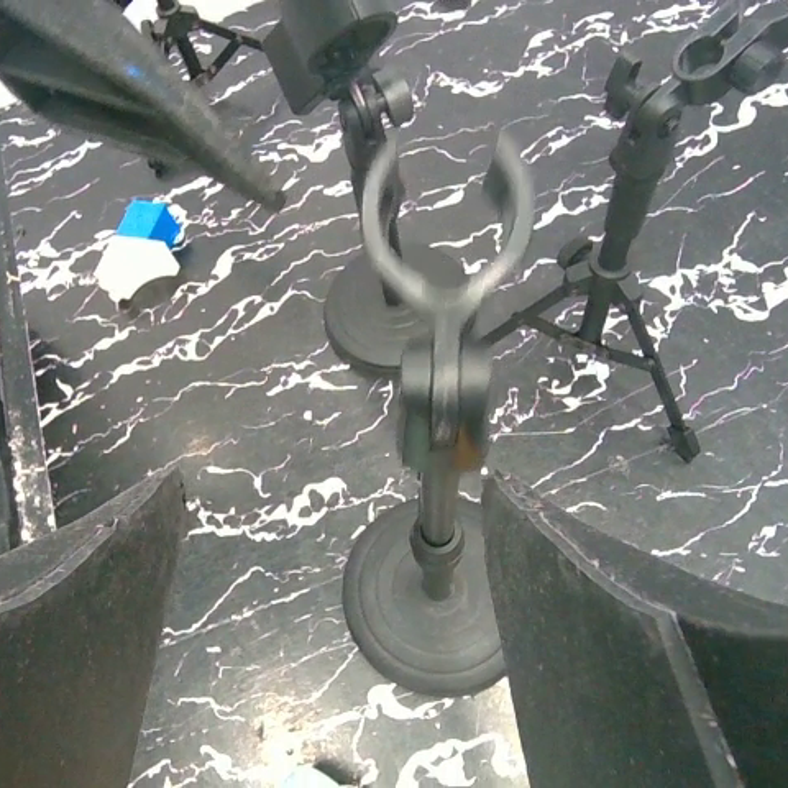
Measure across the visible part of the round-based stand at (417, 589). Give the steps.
True span ~ 11.3 cm
Edges: (405, 504), (432, 695)
Span in pixels = sqrt((432 - 405)**2 + (695 - 504)**2) = 193 px
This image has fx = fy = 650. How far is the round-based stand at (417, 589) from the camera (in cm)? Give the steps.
Depth = focal length * true span / span in pixels = 650 * 11.3 / 193 = 38.1 cm
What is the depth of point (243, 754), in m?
0.368
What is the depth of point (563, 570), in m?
0.096
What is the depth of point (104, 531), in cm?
10.4
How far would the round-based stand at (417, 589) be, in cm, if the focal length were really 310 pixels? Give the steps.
Depth = focal length * true span / span in pixels = 310 * 11.3 / 193 = 18.2 cm
